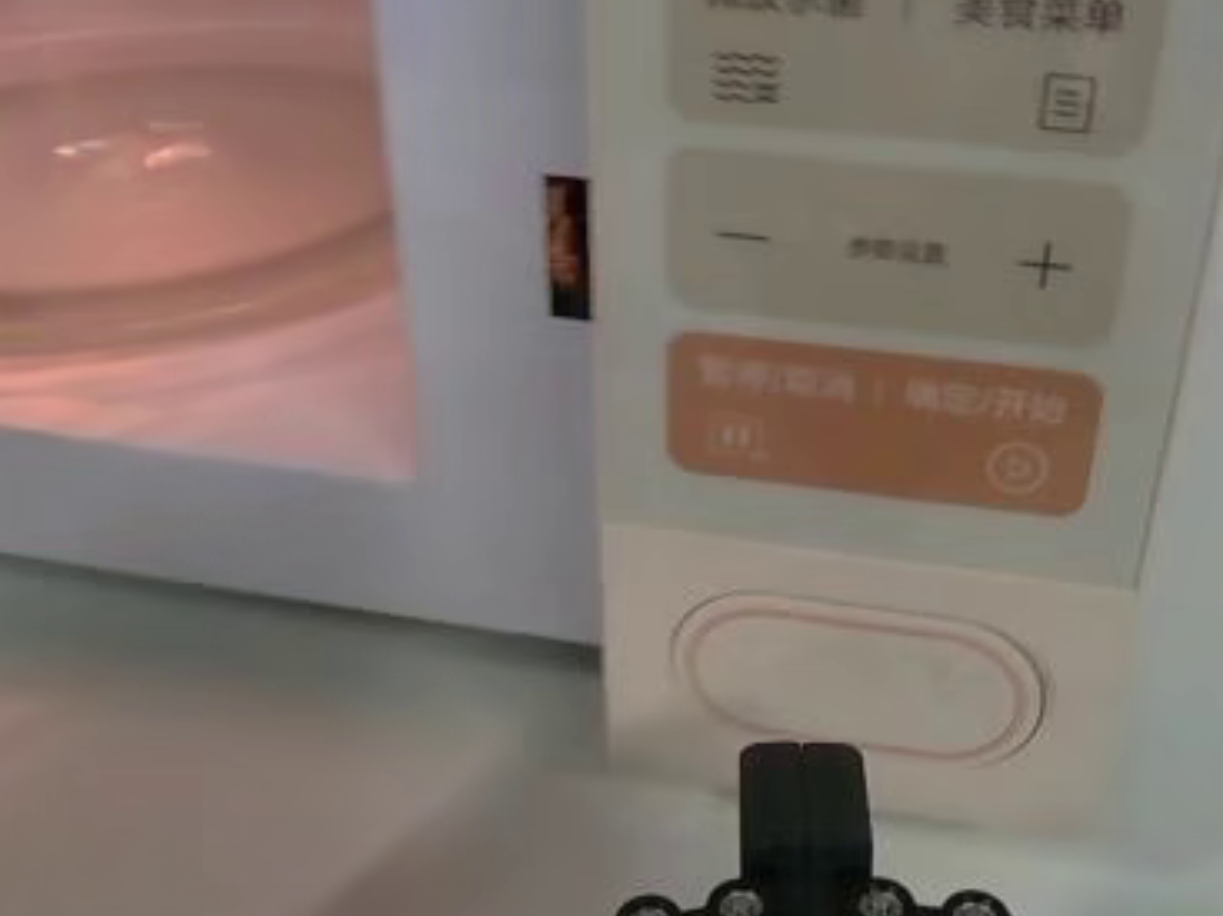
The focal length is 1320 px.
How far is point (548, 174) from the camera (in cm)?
18.2
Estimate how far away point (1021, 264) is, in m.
0.168
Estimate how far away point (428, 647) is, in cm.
26.9
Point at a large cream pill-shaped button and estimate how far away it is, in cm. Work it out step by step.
Pixel: (911, 684)
Edge pixels: (676, 649), (1042, 705)
Apparent span = √((1042 − 676)² + (705 − 649)²) = 370 px
Actual span ≈ 5.7 cm
Depth = focal length × actual span / apparent span = 1320 × 5.7 / 370 = 20.3 cm
